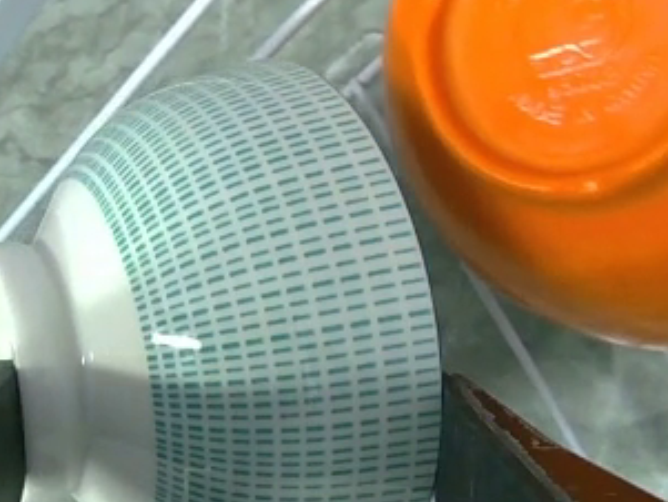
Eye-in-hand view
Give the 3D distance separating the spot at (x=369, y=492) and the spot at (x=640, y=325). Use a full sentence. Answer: Going straight from the spot at (x=369, y=492) to the spot at (x=640, y=325) covers 62 mm.
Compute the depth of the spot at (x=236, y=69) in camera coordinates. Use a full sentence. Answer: The camera's distance to the spot at (x=236, y=69) comes out to 161 mm.
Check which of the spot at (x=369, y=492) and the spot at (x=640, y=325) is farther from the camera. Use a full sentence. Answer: Of the spot at (x=369, y=492) and the spot at (x=640, y=325), the one farther from the camera is the spot at (x=640, y=325).
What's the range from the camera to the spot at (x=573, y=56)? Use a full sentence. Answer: From the lens, the spot at (x=573, y=56) is about 144 mm away.
